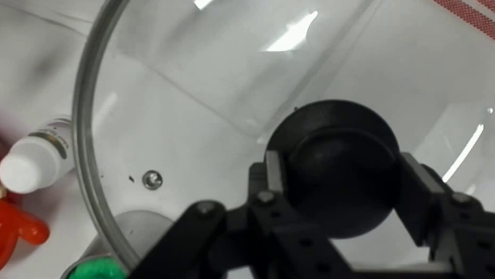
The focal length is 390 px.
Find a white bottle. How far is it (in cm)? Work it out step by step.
Pixel: (32, 164)
Edges: (26, 135), (54, 183)
Apparent size = sqrt((54 - 26)^2 + (183 - 135)^2) = 56 px
True size ≈ 3.9 cm
Depth = focal length * true size / apparent size = 390 * 3.9 / 56 = 27.2 cm
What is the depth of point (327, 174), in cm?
14.9
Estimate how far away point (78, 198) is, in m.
0.35
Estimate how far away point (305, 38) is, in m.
0.29
